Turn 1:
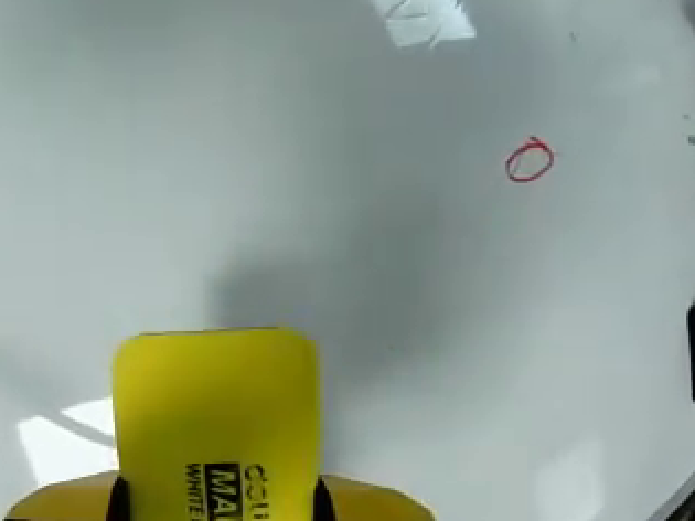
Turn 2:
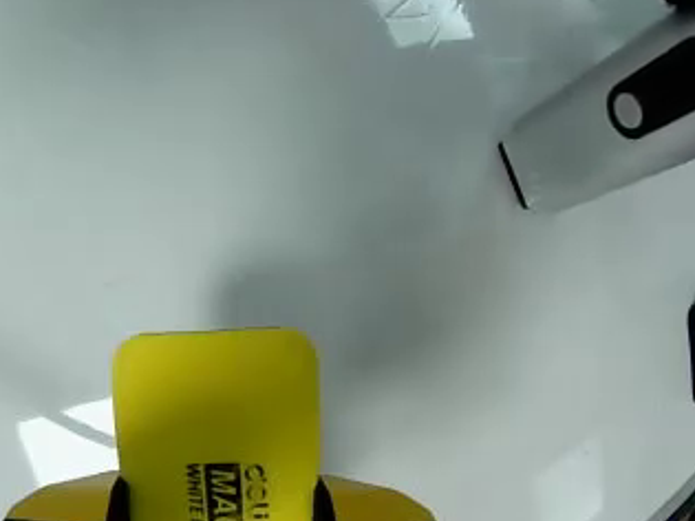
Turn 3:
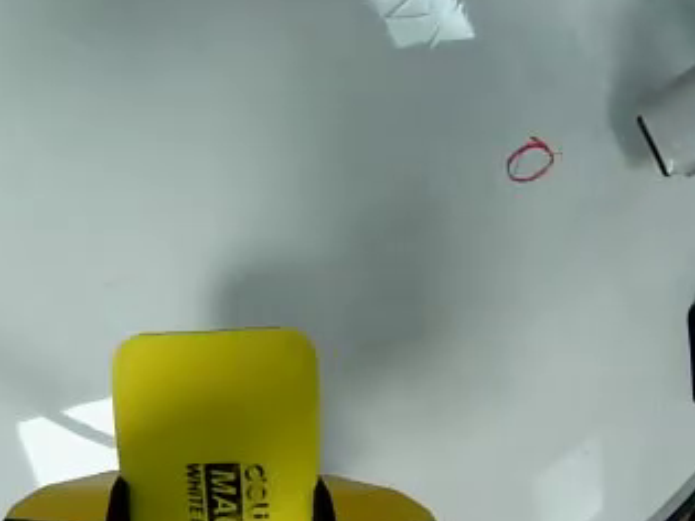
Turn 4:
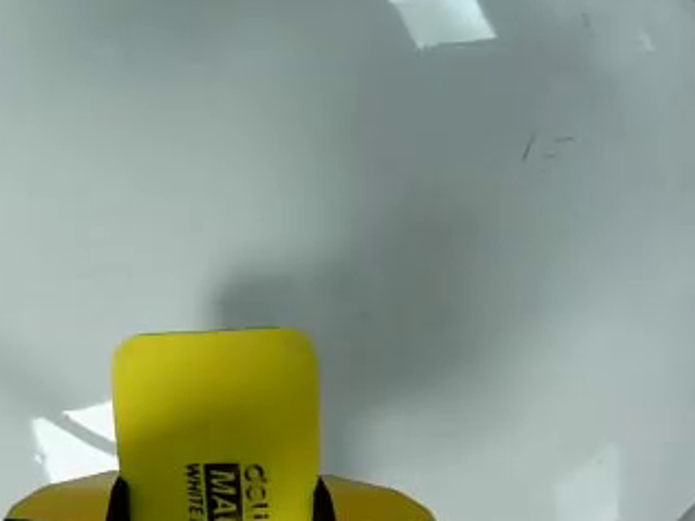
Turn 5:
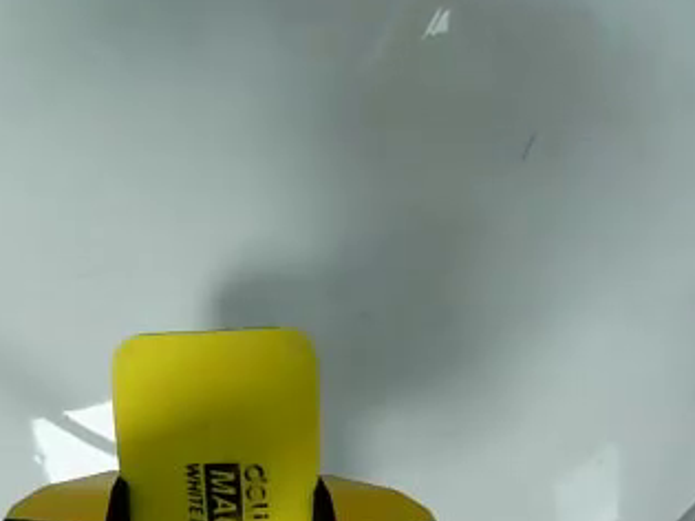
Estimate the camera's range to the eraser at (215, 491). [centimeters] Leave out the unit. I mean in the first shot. 10.0
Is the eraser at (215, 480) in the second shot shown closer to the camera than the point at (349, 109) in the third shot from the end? yes
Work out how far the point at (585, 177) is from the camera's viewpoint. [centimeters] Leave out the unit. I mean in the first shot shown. 25.3
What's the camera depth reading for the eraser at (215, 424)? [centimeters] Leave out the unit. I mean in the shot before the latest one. 10.2
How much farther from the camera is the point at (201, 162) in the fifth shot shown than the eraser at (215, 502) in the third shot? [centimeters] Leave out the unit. 8.4
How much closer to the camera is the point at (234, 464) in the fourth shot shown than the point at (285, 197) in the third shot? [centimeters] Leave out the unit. 10.0
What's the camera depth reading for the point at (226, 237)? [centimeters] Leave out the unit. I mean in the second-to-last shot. 18.1
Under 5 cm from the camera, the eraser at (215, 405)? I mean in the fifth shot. no
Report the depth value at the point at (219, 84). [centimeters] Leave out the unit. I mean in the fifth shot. 19.0
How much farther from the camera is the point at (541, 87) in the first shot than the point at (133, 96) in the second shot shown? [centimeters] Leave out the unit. 6.5
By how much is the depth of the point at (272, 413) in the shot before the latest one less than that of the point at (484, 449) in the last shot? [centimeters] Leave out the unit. 8.9
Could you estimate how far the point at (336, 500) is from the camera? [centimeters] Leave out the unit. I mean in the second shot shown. 9.9
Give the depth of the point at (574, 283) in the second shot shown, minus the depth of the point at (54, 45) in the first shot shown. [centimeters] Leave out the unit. 5.9
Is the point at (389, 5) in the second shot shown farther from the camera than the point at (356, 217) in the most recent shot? yes
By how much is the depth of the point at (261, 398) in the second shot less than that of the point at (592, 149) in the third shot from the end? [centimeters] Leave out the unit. 15.1
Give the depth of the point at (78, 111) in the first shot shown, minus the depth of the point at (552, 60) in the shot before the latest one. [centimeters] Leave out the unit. -5.5
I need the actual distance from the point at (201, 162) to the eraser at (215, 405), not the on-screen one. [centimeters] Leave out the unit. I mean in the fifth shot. 11.6
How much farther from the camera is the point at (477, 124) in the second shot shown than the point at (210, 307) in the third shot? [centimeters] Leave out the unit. 4.8
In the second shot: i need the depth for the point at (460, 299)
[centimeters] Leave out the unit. 21.8
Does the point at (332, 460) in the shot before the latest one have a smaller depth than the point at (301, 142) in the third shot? yes
